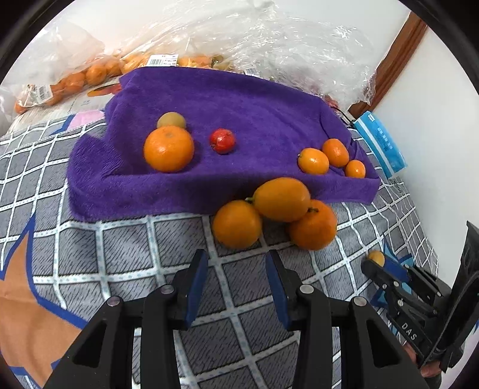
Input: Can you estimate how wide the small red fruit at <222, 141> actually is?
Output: 1.0 inches
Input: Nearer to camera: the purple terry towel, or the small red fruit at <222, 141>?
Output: The small red fruit
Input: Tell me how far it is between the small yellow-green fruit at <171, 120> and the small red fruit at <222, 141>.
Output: 2.0 inches
